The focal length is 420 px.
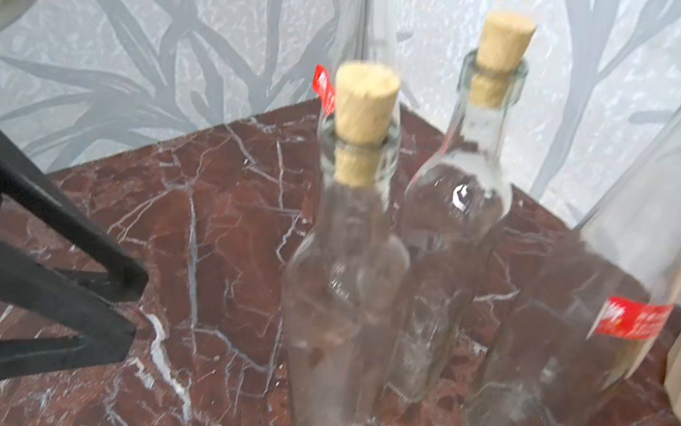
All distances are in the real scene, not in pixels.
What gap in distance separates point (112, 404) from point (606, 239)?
14.54 inches

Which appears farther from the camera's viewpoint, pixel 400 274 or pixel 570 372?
pixel 570 372

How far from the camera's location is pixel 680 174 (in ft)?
0.57

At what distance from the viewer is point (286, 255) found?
46.7 centimetres

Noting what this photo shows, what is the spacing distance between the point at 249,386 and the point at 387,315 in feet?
0.68

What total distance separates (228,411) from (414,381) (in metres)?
0.15

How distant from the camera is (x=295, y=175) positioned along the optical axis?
1.871 ft

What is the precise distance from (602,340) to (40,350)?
0.796 feet

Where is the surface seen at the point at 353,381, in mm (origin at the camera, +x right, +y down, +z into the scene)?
(7, 86, 223)

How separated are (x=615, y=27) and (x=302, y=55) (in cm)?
45.9

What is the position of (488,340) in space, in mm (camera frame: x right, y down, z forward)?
(143, 116, 397)

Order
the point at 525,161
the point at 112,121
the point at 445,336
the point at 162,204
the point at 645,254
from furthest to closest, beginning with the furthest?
1. the point at 112,121
2. the point at 525,161
3. the point at 162,204
4. the point at 445,336
5. the point at 645,254

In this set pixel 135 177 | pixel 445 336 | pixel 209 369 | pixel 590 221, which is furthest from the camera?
pixel 135 177

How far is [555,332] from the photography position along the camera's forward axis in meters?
0.23

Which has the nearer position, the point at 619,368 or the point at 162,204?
the point at 619,368

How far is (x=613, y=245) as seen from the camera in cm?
19.7

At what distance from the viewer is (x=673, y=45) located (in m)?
0.42

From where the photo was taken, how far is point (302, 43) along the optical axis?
0.74 metres

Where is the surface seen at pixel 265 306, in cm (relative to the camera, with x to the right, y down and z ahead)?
(-7.4, 8.8, 41.4)

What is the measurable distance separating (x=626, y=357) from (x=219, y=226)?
409 mm

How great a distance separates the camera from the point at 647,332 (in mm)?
200

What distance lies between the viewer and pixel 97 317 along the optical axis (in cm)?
14.4

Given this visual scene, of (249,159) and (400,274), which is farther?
(249,159)
